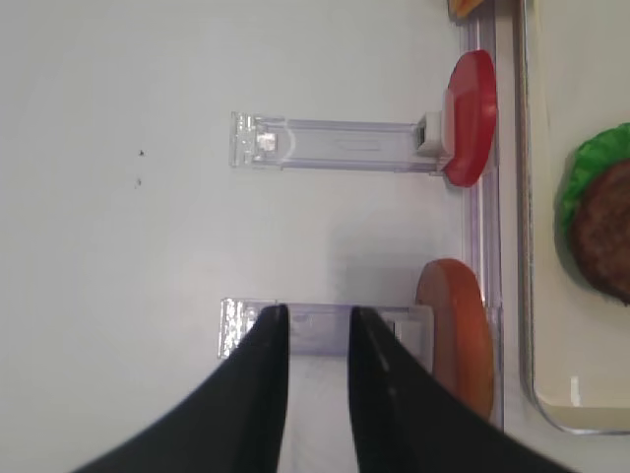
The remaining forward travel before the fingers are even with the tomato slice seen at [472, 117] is 7.0 in.
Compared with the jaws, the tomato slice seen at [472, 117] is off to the right.
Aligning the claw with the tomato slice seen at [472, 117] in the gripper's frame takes 3.6 in to the right and 0.8 in up.
